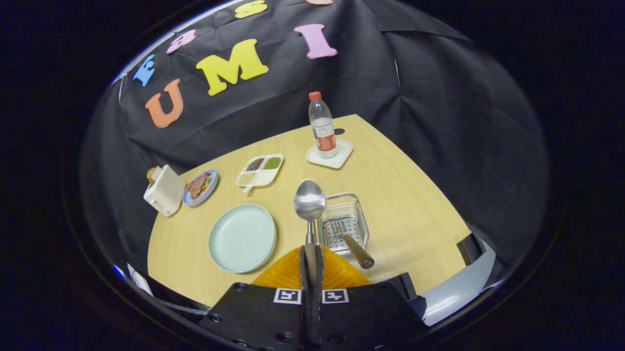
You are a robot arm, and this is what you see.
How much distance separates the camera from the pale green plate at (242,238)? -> 0.315 metres
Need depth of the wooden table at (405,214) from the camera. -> 0.276 metres
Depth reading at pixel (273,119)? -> 0.773 metres
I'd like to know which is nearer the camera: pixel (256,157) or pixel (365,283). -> pixel (365,283)
